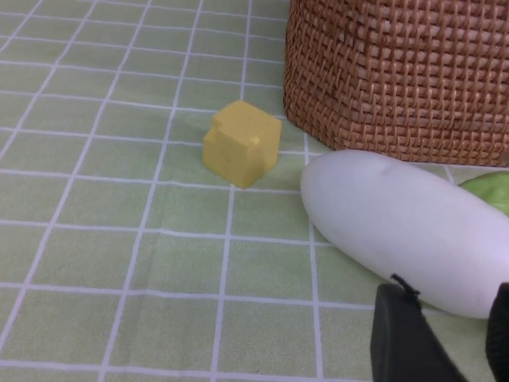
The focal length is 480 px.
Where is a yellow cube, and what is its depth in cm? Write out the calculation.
Pixel: (242, 138)
Edges: (224, 178), (260, 110)
Size in pixels = √((260 - 224)² + (178 - 110)²) = 77 px
Actual size ≈ 4.6 cm
Depth = focal length · actual size / size in pixels = 480 · 4.6 / 77 = 28.7 cm
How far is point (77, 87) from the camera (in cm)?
34.8
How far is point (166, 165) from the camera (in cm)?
29.9
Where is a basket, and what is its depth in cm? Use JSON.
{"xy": [438, 81], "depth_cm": 27.6}
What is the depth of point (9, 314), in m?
0.219
